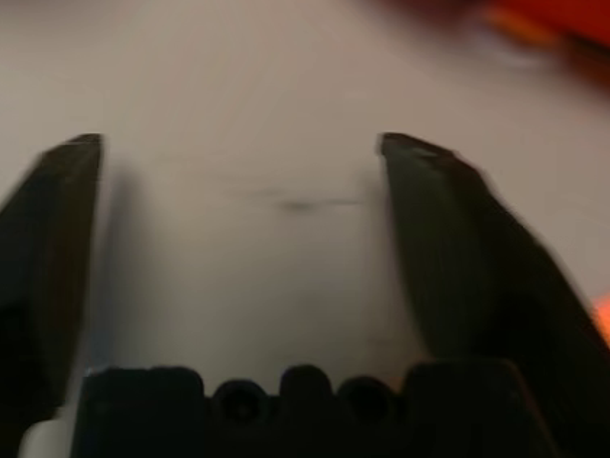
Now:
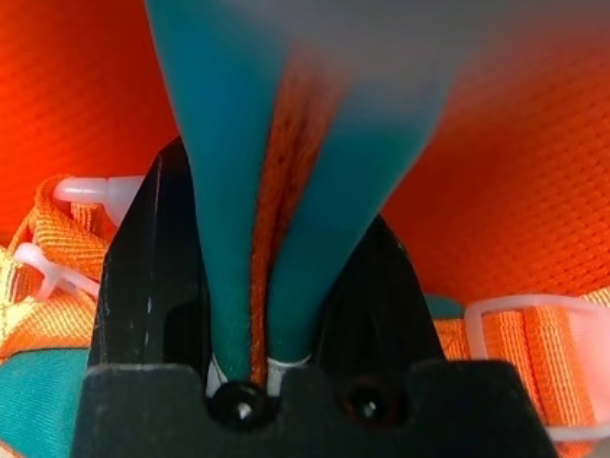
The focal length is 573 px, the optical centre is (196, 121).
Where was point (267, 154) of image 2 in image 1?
moved
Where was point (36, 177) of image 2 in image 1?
out of view
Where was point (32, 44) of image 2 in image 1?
out of view
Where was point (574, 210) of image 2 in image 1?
out of view
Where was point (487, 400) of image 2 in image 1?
on the gripper
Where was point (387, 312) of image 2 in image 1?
moved
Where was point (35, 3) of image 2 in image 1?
out of view
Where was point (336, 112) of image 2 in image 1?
out of view
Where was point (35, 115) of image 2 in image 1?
out of view
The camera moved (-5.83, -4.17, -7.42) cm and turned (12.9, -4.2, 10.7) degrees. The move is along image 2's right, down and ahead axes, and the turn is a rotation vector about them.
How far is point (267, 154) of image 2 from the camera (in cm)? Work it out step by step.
Match in image 1: it moved, so can't triangulate
Depth ≈ 7.5 cm
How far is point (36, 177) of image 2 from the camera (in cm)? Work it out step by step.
Match in image 1: out of view, so can't triangulate
Depth ≈ 12.9 cm
